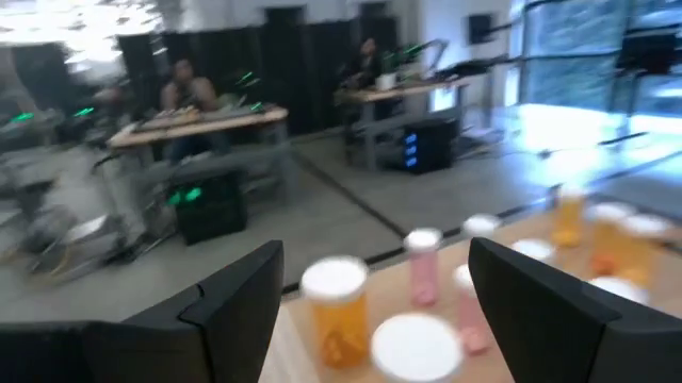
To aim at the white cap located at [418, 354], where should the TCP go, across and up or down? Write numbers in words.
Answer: Right: one inch, down: three inches.
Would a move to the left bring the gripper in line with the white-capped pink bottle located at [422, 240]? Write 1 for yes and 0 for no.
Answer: 0
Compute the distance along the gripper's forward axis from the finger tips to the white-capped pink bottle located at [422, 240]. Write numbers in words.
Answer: Six inches.
